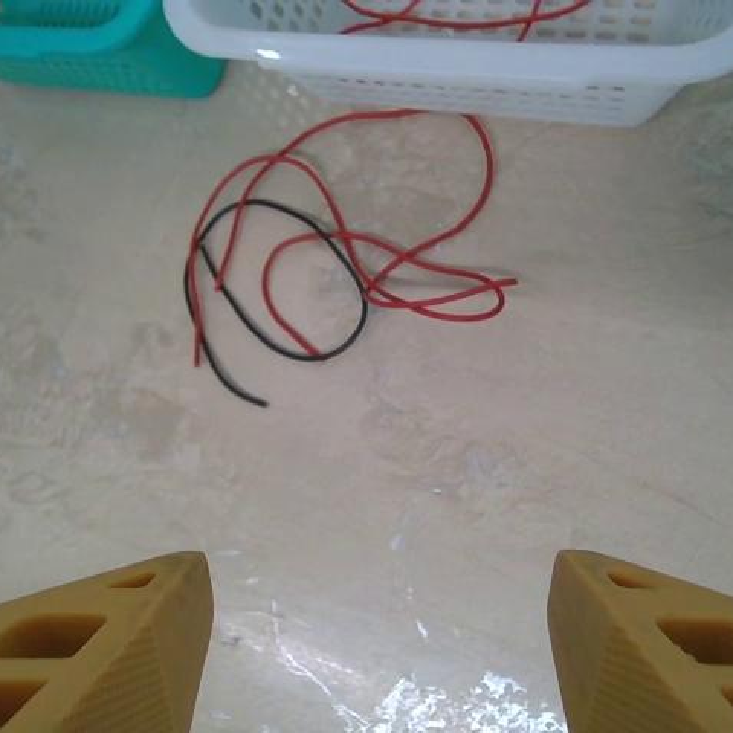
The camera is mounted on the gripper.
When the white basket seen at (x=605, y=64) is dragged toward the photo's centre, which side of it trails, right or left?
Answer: Right
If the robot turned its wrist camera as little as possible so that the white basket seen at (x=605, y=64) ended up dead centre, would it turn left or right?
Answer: Right
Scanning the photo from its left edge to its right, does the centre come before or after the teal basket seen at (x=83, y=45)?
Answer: After
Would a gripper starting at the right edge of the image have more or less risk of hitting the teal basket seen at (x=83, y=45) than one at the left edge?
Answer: Less
